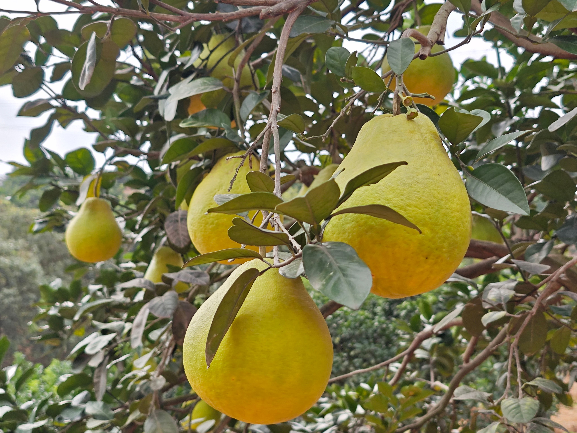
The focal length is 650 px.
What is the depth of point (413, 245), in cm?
63.9
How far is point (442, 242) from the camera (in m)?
0.65
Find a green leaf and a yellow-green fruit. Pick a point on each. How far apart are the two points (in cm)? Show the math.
Green leaf: at (228, 310), depth ≈ 63.3 cm
Yellow-green fruit: at (409, 199), depth ≈ 64.6 cm
Difference in the image plane ≈ 20.8 cm
Depth difference = 64.6 − 63.3 = 1.3 cm
Distance = √(difference in the image plane² + depth difference²) = √(20.8² + 1.3²) = 20.8 cm
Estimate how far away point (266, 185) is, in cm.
65.9
